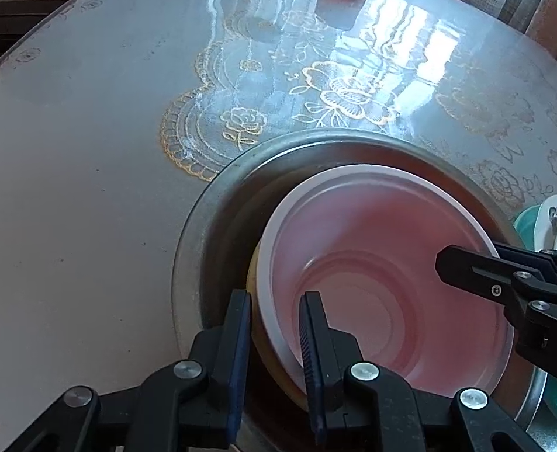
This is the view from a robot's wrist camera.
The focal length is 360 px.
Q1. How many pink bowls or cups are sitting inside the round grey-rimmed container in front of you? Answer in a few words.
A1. Just one

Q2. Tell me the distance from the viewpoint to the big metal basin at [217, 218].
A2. 0.137 m

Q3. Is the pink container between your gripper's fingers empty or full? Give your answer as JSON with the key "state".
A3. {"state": "empty"}

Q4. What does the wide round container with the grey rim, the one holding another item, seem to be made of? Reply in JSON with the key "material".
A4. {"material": "metal"}

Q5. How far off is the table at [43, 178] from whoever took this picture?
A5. 0.188 m

